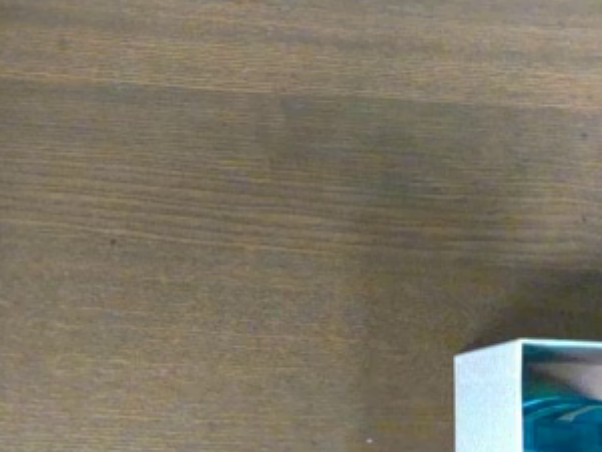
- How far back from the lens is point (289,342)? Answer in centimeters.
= 38.7
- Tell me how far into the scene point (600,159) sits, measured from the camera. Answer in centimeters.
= 43.7
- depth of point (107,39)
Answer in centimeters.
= 43.8
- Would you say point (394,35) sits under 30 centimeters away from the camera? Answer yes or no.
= no
